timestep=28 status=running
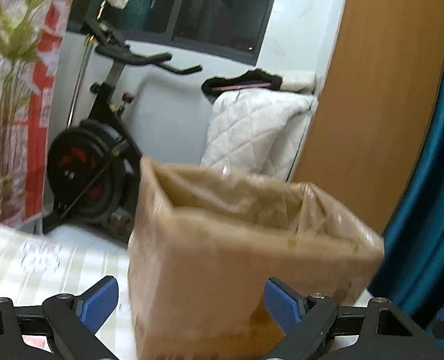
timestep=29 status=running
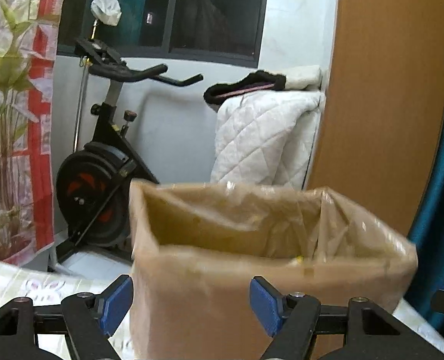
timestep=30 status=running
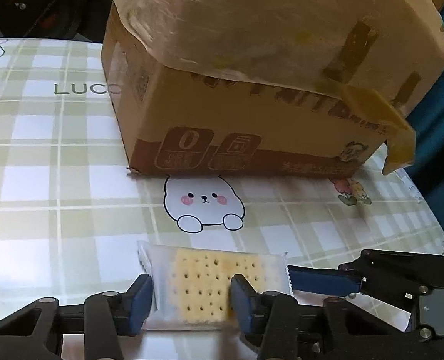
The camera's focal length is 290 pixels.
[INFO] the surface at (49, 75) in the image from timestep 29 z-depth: 0.876 meters.
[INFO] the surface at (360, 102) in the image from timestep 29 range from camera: 0.627 meters.
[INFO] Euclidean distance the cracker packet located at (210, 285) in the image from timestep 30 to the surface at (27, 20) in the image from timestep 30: 1.327 meters.
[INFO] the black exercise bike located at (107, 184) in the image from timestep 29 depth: 1.224 meters.
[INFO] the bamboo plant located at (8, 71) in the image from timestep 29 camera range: 0.694 meters.
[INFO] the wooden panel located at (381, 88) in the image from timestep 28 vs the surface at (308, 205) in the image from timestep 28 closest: The surface at (308, 205) in the image from timestep 28.
